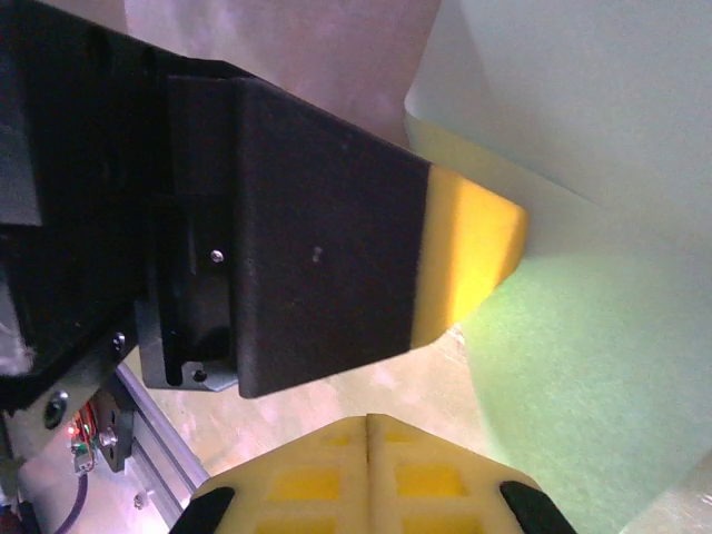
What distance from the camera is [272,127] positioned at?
6.7 cm

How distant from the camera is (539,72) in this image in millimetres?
97

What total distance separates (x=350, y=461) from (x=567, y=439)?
0.06 meters

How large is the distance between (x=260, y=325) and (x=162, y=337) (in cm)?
2.2

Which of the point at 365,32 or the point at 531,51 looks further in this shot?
the point at 365,32

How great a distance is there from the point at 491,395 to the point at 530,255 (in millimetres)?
40

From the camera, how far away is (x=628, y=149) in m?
0.09

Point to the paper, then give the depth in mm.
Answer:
(579, 367), 100 mm

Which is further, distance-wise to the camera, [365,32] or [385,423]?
[365,32]

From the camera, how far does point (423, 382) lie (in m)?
0.13

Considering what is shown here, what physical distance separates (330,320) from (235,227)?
24 millimetres

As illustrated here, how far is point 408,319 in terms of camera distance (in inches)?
3.19

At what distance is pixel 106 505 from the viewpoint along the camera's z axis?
1.203ft

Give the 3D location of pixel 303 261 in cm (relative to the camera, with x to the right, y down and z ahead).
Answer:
(-1.0, -0.1, 7.5)

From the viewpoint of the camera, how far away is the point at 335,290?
0.254 ft

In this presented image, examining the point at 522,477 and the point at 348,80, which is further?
the point at 348,80

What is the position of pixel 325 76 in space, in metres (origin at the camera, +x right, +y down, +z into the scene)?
(-0.011, -0.062, 0.140)

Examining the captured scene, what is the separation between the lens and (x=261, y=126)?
0.221 feet
